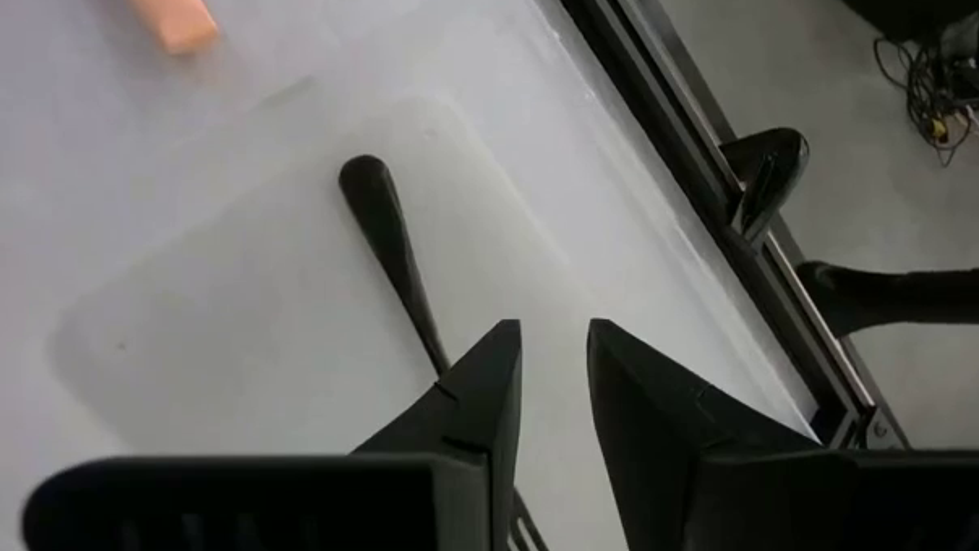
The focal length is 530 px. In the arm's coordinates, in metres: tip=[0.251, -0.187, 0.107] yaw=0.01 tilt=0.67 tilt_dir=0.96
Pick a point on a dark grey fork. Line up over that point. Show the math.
Dark grey fork: at (394, 261)
Going straight down, the gripper lands at: (428, 350)
Offset right in the picture ≈ -0.016 m
Offset up in the picture ≈ 0.034 m
Picture right, in the arm's axes = (cos(yaw), sin(yaw)) = (cos(0.01), sin(0.01)) = (1.000, 0.010)
Picture up, in the arm's axes = (-sin(yaw), cos(yaw)) = (-0.010, 1.000)
Move = offset right × picture right + offset up × picture up = -0.016 × (1.000, 0.010) + 0.034 × (-0.010, 1.000) = (-0.016, 0.034) m
Target = tip + move = (0.251, -0.187) + (-0.016, 0.034) = (0.235, -0.153) m
Distance to move = √((-0.016)² + 0.034²) = 0.038 m
Lined up before the move (within 0.02 m)? 0.038 ≥ 0.02, so no
